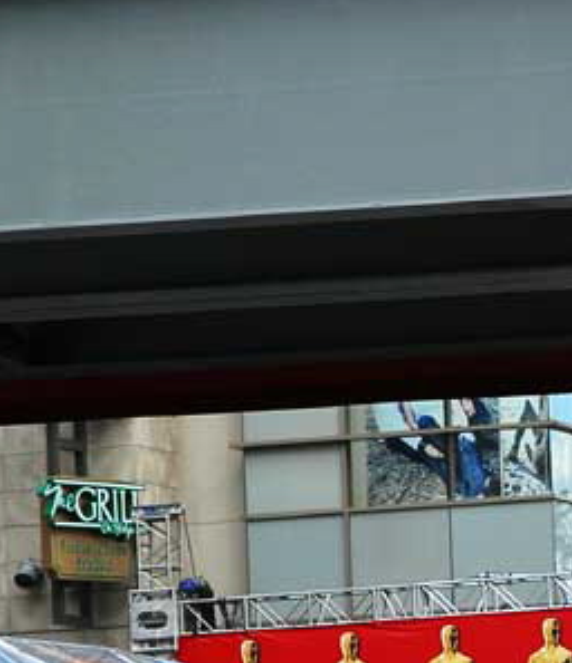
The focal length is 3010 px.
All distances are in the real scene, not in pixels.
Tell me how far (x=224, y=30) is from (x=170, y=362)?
4292mm

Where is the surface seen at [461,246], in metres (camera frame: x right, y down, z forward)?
(0.88, -0.43, 15.11)

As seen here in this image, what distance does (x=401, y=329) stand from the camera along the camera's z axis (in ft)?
56.3

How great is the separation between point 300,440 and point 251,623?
3.56 meters

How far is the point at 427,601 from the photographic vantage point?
163 feet

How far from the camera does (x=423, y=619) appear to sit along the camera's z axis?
46581mm

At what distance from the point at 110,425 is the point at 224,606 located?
14.0 feet

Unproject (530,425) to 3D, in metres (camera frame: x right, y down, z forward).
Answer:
(4.06, 1.55, 49.79)

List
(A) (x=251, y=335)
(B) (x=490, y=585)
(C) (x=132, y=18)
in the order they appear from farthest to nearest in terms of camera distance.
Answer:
(B) (x=490, y=585) → (A) (x=251, y=335) → (C) (x=132, y=18)

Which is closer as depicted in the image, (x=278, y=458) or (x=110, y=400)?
(x=110, y=400)

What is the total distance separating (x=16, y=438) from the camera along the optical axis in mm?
53623

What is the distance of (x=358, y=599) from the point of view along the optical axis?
51.2 meters

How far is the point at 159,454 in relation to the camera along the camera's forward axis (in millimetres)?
54234

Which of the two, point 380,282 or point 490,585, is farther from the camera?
point 490,585

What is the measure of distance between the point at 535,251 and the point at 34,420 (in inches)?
241

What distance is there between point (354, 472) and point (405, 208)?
3940 cm

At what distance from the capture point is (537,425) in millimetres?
49724

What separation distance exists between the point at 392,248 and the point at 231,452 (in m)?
39.4

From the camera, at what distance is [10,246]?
1523 cm

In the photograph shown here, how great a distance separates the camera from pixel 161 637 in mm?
48779

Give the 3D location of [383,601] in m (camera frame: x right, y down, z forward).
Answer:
(1.61, 4.47, 49.69)

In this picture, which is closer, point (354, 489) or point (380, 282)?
point (380, 282)

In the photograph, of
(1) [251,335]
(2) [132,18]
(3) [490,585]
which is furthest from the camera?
(3) [490,585]
